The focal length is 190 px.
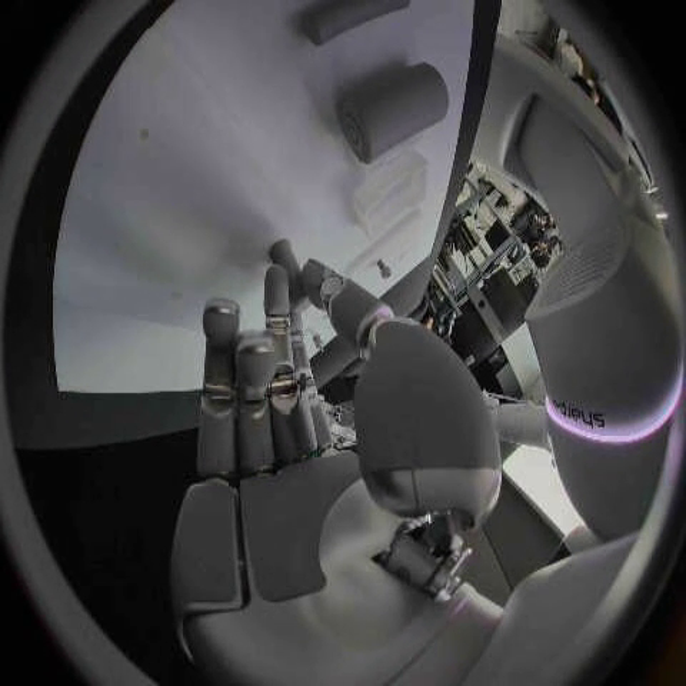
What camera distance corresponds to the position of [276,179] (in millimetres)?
96

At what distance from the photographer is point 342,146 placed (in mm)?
101

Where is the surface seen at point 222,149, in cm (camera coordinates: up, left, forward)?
(7.6, 5.7, 6.6)

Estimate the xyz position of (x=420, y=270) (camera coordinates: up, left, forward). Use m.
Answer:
(0.130, -0.189, 0.404)

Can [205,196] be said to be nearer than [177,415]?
Yes

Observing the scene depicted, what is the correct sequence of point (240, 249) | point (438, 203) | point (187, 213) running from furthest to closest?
point (438, 203) → point (240, 249) → point (187, 213)

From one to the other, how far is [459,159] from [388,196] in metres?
0.123

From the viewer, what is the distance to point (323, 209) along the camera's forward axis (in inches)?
5.30

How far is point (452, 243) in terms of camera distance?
3.723 ft

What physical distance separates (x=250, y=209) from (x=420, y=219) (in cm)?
21.0

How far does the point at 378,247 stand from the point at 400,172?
0.264 feet

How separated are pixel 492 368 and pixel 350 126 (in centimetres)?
428.8

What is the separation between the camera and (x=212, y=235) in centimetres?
9.7

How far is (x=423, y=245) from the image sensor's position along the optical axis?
11.42 inches

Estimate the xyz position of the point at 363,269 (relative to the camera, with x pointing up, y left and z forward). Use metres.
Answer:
(0.072, -0.032, 0.230)

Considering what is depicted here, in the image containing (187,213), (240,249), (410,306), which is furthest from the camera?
(410,306)

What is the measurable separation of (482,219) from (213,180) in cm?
264.9

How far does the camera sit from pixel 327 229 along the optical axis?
0.504 feet

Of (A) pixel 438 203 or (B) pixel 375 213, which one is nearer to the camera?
(B) pixel 375 213

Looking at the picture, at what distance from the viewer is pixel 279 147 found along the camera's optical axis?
8.3cm

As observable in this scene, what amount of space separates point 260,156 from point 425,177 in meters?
0.154

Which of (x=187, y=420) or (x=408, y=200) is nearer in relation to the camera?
(x=408, y=200)

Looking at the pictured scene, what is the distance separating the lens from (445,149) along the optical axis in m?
0.139
